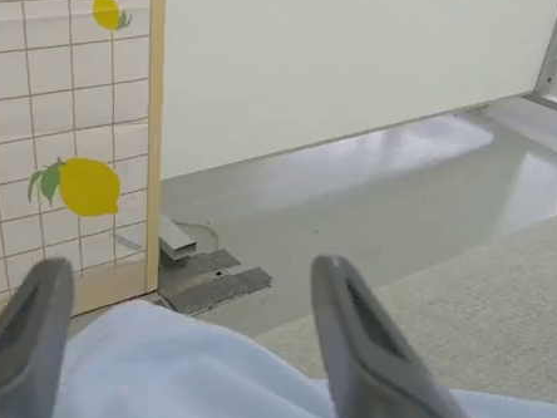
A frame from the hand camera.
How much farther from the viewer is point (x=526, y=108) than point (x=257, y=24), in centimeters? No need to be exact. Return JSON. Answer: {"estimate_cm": 75}
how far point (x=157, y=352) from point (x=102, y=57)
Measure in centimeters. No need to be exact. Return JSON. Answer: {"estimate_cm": 49}
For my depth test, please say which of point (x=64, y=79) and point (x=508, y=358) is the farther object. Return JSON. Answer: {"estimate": "point (x=64, y=79)"}
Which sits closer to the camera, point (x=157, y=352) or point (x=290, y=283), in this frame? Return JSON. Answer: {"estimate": "point (x=157, y=352)"}
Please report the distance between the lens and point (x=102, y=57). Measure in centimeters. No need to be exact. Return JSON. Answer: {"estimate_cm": 67}
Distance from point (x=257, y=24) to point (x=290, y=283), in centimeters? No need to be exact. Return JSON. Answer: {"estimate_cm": 41}
